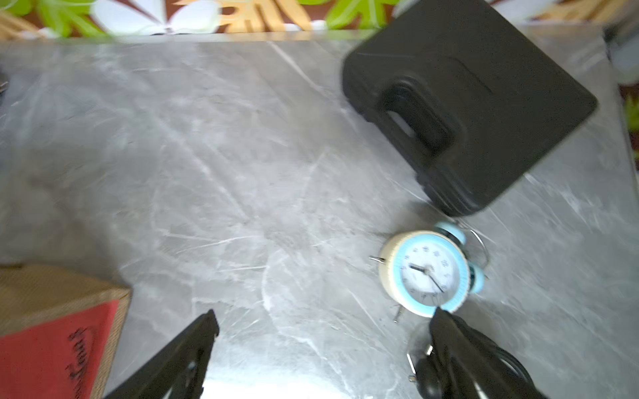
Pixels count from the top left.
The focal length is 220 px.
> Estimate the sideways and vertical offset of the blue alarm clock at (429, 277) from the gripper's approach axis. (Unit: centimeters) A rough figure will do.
right by 12 centimetres, down by 9 centimetres
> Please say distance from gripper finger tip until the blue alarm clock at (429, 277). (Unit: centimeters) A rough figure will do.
~19 centimetres
